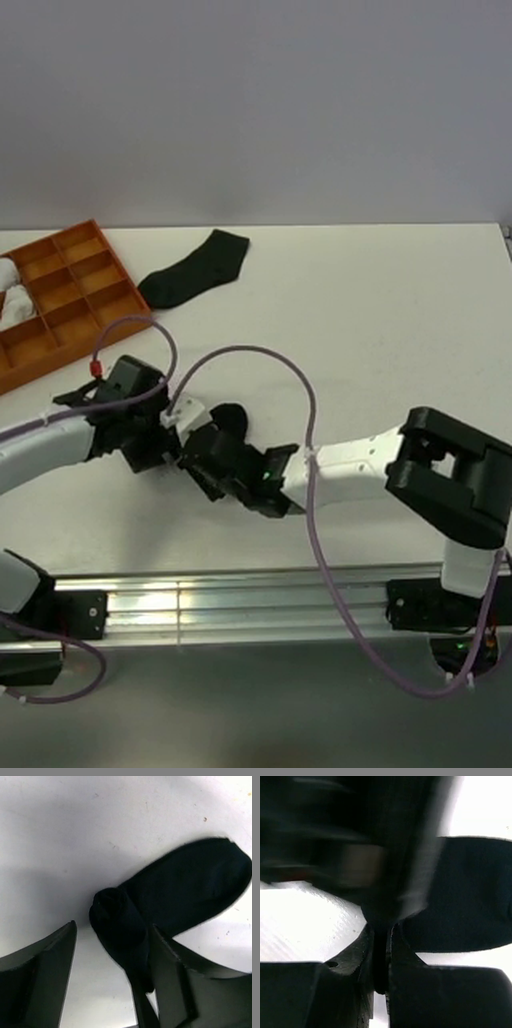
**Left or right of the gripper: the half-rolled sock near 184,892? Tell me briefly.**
Going by the photo, right.

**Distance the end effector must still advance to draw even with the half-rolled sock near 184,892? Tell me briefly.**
About 3.8 centimetres along the axis.

